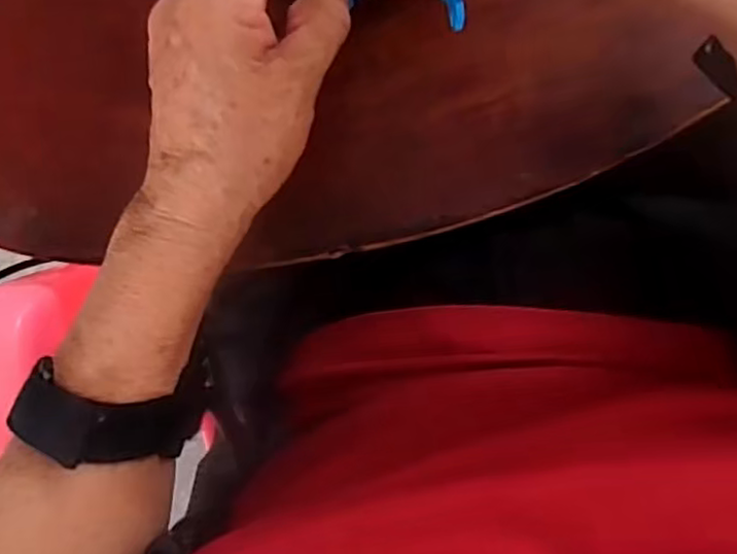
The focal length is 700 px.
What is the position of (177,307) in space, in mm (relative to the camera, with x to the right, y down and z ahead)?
(-68, 10, 244)

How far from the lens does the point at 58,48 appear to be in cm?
32.1

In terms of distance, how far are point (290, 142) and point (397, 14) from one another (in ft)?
0.349

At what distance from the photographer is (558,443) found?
237mm

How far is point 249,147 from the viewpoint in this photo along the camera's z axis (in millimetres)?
236

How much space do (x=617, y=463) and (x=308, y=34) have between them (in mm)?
156

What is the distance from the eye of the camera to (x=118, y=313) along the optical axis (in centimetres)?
24.0

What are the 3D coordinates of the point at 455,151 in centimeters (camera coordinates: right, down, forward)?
(3.5, -5.7, 32.1)

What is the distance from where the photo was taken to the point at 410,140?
32.2cm

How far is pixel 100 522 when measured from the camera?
24.6 centimetres

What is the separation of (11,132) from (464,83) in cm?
22.2

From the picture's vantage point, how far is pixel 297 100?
237 mm

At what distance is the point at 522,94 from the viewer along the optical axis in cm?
31.9

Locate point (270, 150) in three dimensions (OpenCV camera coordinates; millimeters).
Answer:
(-35, -45, 240)

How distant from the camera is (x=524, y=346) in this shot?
29.8 cm
